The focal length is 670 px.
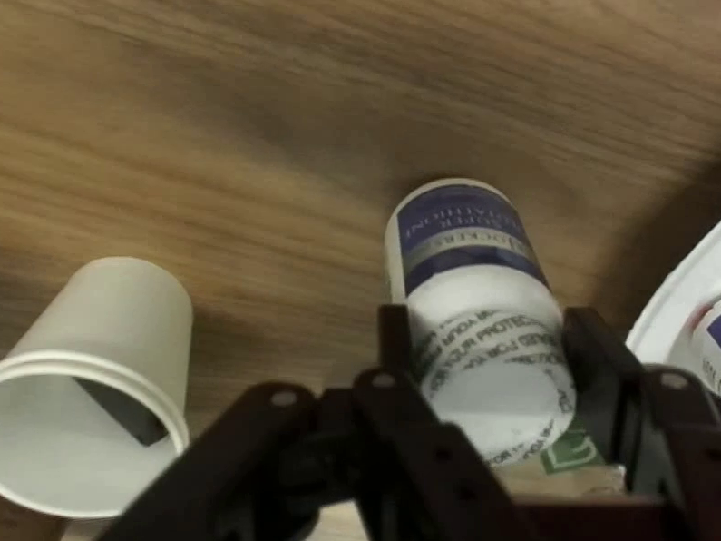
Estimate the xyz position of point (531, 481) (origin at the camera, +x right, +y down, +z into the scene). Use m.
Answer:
(0.076, 0.094, 0.298)

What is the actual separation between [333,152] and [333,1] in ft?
0.150

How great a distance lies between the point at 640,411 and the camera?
0.122 meters

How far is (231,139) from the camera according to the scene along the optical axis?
208mm

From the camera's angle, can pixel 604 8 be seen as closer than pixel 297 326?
Yes

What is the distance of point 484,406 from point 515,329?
0.064 feet

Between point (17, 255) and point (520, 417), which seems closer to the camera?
point (520, 417)

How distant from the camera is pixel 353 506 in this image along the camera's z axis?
1.026 ft

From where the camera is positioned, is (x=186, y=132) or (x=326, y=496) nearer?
(x=326, y=496)

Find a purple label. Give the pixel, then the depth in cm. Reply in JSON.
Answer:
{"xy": [471, 234], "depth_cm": 18.5}

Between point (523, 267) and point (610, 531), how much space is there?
94 millimetres

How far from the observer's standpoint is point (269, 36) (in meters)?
0.191

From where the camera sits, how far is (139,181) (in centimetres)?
21.4

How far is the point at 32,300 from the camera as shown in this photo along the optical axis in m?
0.238

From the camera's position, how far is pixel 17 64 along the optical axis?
19.3cm

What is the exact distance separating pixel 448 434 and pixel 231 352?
0.166 metres

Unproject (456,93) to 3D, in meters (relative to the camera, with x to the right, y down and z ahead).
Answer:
(0.029, -0.054, 0.202)

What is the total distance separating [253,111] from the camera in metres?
0.203
